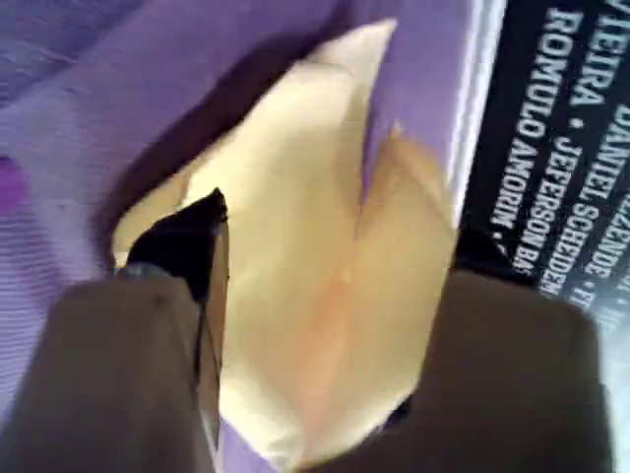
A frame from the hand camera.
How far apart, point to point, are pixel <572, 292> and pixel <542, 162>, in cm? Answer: In the real scene, pixel <572, 292> and pixel <542, 162> are separated by 23.7cm, point to point.
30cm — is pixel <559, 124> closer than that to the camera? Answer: No.
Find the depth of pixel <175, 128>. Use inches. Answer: Pixel <175, 128> lies at roughly 5.7in from the camera.
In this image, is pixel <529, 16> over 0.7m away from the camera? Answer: No.
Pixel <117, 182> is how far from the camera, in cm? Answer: The range from the camera to pixel <117, 182> is 13.2cm.
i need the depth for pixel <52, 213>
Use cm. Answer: From the viewpoint of this photo, pixel <52, 213> is 11.6cm away.
